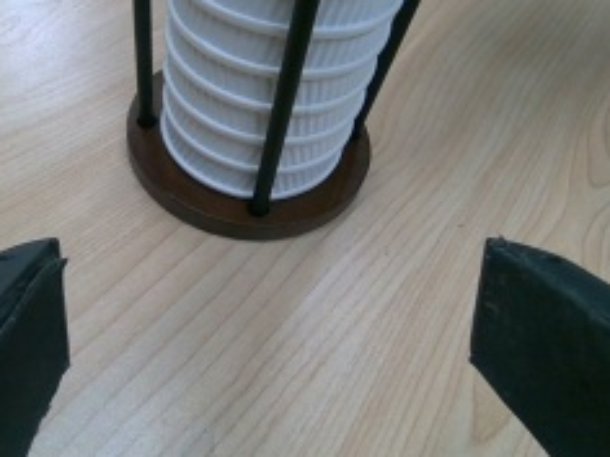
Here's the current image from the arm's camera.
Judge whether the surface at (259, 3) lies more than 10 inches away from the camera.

nope

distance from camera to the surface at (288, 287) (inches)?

about 8.4 inches

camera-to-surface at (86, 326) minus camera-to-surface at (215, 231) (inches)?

about -1.4 inches

